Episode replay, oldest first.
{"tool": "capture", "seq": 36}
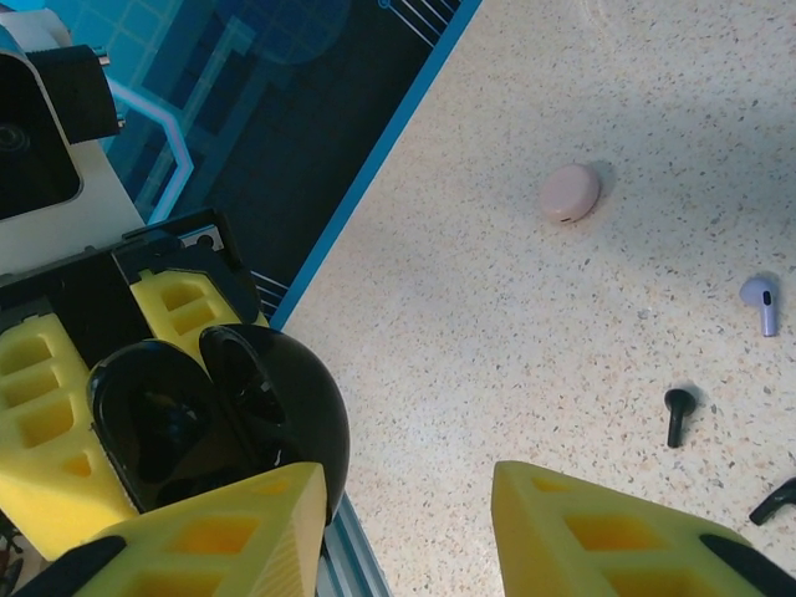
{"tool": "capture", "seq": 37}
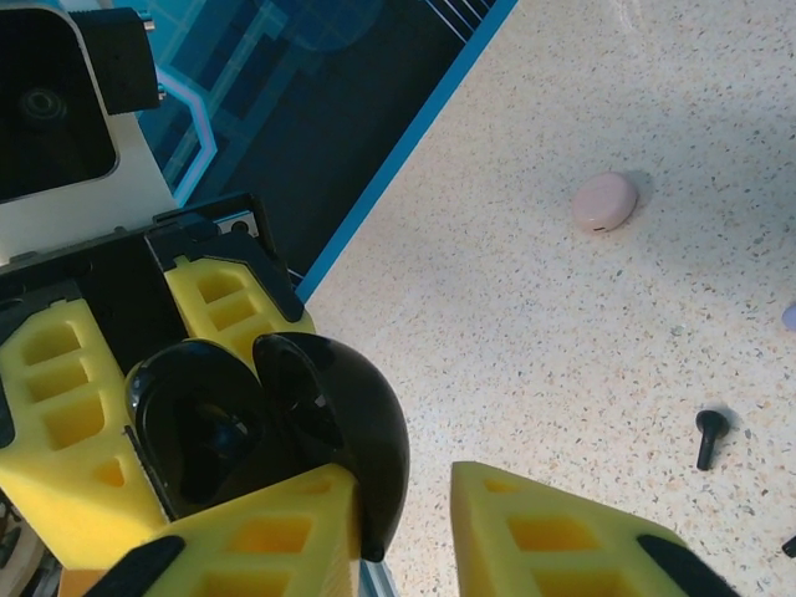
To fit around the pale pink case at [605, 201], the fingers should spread 49 millimeters.
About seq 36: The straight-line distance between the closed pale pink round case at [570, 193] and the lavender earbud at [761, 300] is 158 millimeters.
